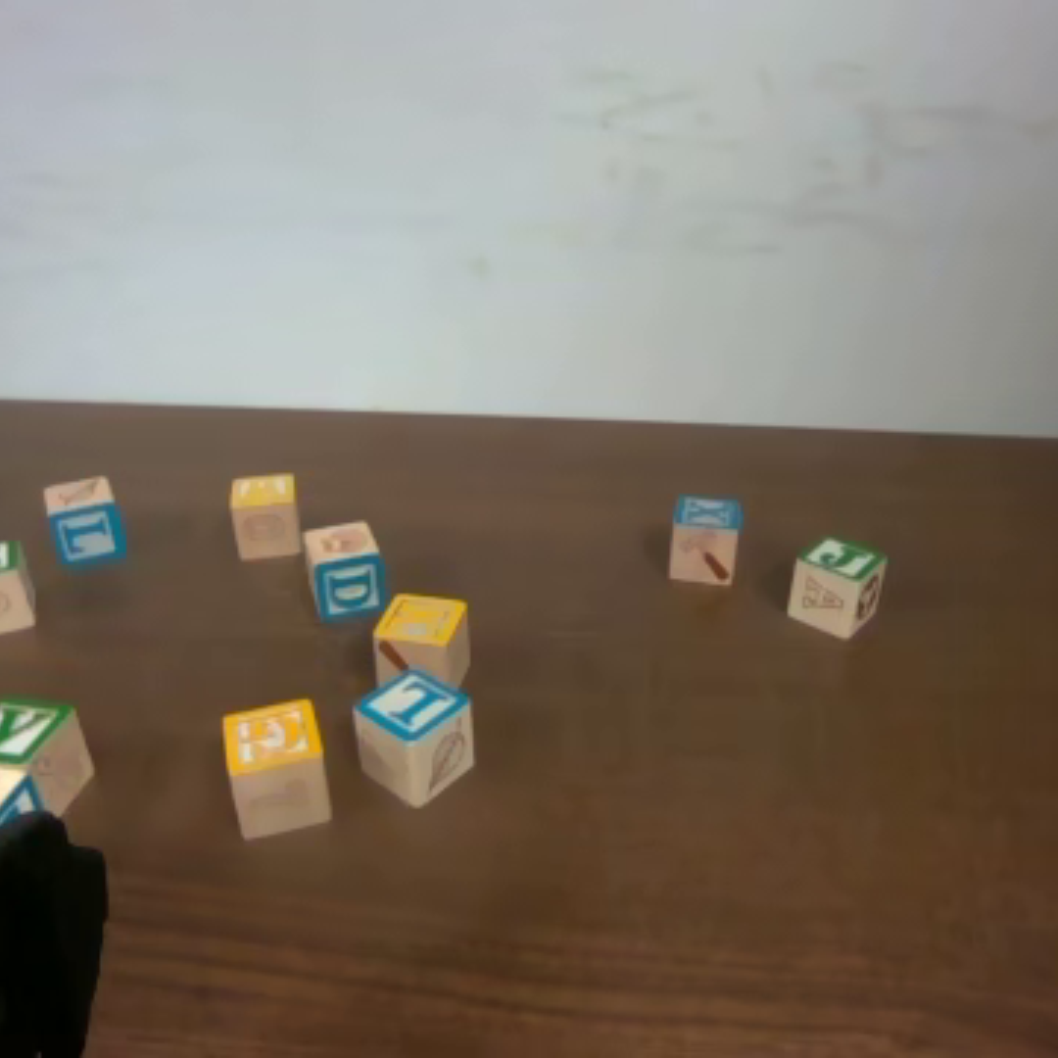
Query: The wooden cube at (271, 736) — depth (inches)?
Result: 12.8in
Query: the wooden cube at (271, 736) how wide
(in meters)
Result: 0.030m
